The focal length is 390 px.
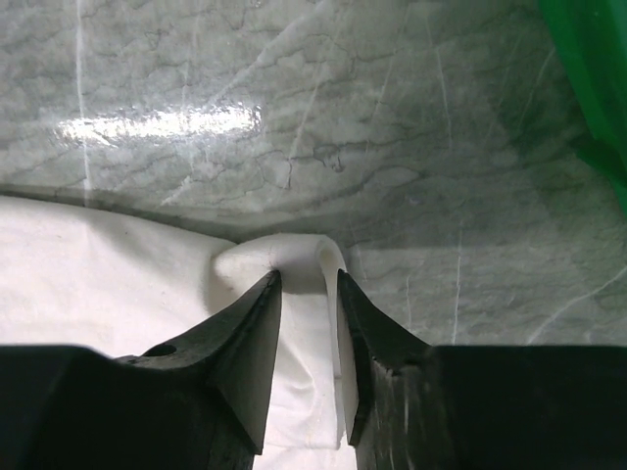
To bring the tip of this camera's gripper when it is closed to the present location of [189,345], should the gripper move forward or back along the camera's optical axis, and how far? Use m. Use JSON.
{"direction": "back", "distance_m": 0.069}

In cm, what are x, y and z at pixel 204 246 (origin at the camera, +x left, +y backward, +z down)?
(4.8, -15.9, 0.5)

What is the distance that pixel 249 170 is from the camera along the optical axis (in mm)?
145

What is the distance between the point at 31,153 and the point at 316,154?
4.19 inches

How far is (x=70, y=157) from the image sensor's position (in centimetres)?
14.3

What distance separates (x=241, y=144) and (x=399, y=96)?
0.058m

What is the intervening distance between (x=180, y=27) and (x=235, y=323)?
92 millimetres

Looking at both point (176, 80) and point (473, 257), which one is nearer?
point (176, 80)

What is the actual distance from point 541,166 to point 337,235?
0.268 ft

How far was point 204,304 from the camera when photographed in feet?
0.538

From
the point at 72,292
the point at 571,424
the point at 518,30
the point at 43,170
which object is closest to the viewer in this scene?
the point at 571,424

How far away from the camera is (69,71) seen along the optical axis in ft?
0.412

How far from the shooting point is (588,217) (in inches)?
6.08

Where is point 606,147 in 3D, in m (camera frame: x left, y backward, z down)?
(-0.088, -0.117, -0.026)

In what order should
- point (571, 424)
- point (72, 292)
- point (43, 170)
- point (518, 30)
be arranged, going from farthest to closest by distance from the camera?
point (72, 292), point (43, 170), point (518, 30), point (571, 424)

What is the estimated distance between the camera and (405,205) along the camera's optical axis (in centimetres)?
15.2

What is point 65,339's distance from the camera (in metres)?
0.193

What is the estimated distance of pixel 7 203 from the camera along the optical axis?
0.499ft

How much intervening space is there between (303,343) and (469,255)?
85mm

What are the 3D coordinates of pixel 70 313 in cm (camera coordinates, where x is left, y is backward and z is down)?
(12.3, -18.6, 3.9)

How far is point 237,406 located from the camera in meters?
0.076

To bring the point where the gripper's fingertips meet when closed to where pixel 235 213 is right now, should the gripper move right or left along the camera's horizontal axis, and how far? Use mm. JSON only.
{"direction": "left", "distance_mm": 29}

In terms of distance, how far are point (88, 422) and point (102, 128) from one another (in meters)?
0.129

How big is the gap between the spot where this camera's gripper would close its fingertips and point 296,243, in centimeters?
1.5

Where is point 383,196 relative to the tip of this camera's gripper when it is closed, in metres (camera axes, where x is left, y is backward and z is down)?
(-0.030, -0.001, -0.033)

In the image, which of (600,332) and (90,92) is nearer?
(90,92)

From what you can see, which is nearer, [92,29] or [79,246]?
[92,29]
